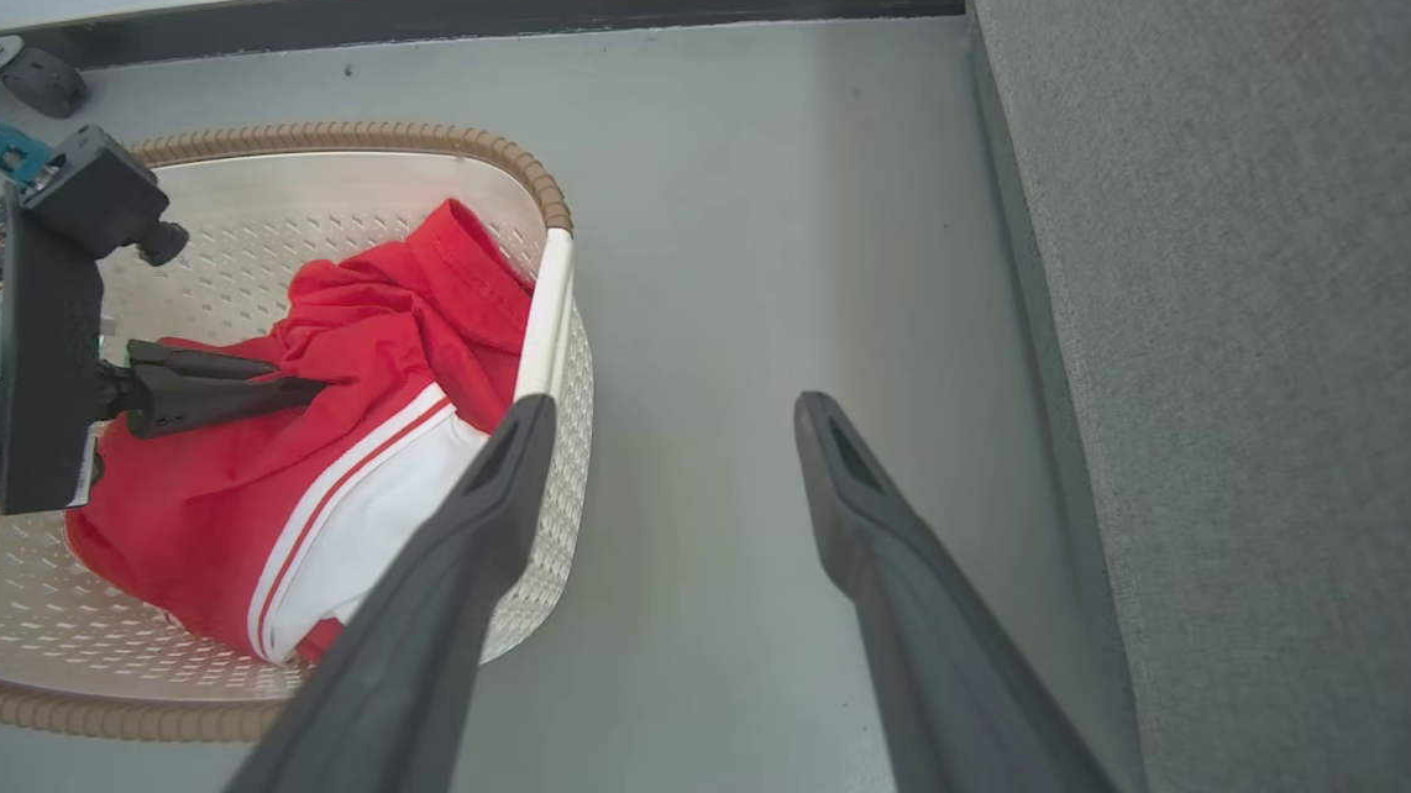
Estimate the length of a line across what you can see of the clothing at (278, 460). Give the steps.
Actual size: about 23.2 cm
Edges: (163, 610), (471, 209)
Size in the image = sqrt((471 - 163)^2 + (610 - 209)^2) = 506 px
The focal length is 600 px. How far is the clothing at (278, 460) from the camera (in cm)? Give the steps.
Depth = focal length * actual size / size in the image = 600 * 23.2 / 506 = 27.5 cm
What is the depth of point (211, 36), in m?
0.515
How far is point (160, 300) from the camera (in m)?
0.325
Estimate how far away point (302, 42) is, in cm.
51.5
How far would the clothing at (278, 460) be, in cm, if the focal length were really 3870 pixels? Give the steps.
Depth = focal length * actual size / size in the image = 3870 * 23.2 / 506 = 177.4 cm
